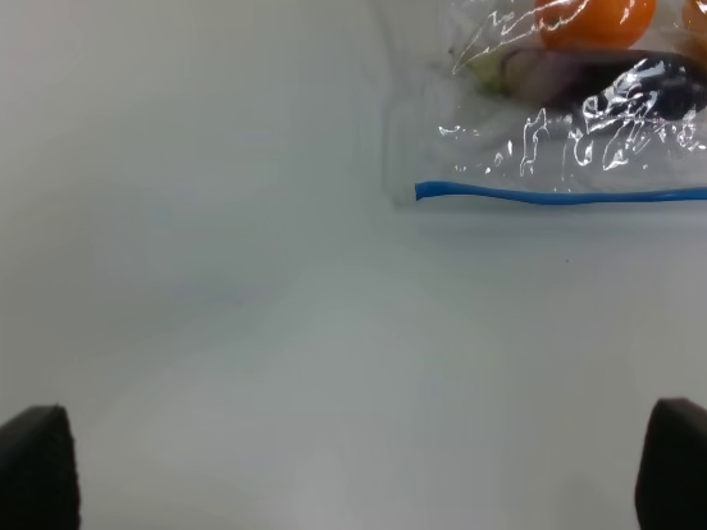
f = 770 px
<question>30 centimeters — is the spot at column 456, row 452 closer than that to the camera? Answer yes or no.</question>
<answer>no</answer>
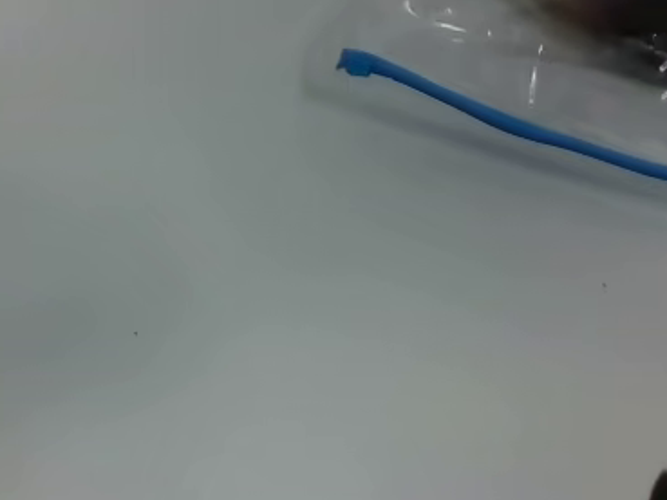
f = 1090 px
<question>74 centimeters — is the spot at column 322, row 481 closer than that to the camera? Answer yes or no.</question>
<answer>yes</answer>
